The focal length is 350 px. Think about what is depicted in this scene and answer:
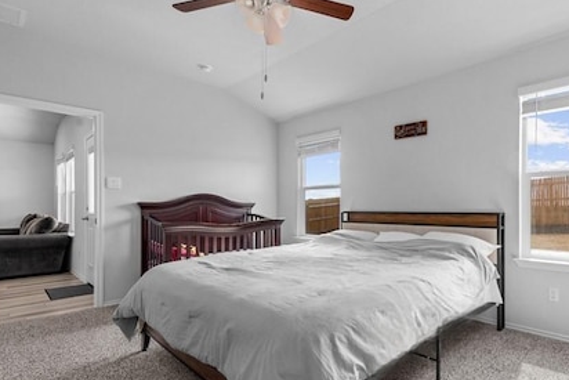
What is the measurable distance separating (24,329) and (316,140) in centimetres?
361

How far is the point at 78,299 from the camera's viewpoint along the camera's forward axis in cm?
447

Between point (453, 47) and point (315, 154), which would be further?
point (315, 154)

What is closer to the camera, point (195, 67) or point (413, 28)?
point (413, 28)

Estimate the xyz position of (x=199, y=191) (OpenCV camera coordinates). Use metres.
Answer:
(-1.06, 0.02, 4.83)

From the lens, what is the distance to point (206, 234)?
3857 millimetres

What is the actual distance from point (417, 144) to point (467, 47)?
106 cm

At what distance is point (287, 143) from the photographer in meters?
5.40

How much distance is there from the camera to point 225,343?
1.66m

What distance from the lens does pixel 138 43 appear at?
382 cm

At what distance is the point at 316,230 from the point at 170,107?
8.23ft

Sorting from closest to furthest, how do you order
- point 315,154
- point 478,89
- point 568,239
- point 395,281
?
point 395,281, point 568,239, point 478,89, point 315,154

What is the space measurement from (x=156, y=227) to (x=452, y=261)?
3.06 m

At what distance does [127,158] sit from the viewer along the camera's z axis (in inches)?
170

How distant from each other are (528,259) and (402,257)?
3.77ft

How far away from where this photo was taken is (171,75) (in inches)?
181

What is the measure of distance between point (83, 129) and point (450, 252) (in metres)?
5.48

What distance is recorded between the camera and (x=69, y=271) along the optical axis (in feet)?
20.1

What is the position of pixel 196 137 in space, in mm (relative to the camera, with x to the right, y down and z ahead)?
(-1093, -690, 4821)

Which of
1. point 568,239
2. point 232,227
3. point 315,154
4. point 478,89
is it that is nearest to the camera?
point 568,239

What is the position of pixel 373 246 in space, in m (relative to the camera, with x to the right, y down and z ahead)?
(0.85, 0.53, 3.14)

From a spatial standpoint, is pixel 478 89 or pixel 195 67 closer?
pixel 478 89

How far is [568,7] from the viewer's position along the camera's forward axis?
2162 mm
